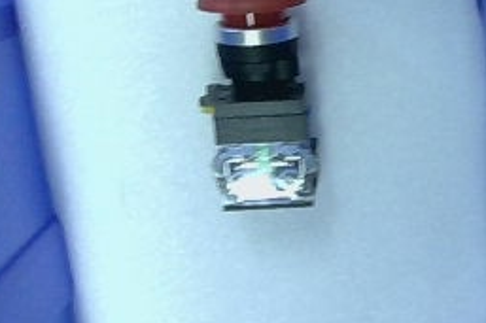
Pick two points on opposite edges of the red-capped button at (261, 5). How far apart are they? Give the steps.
Physical span ≈ 3.5 cm
Endpoints: (197, 5), (299, 5)
Span in the image = 299 - 197 = 102 px
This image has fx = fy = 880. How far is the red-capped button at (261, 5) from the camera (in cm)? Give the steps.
Depth = focal length × physical span / span in the image = 880 × 3.5 / 102 = 30.2 cm
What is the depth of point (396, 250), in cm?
34.2
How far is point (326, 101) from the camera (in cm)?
33.2
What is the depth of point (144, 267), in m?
0.34
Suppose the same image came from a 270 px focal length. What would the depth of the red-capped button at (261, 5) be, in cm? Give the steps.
Depth = focal length × physical span / span in the image = 270 × 3.5 / 102 = 9.3 cm
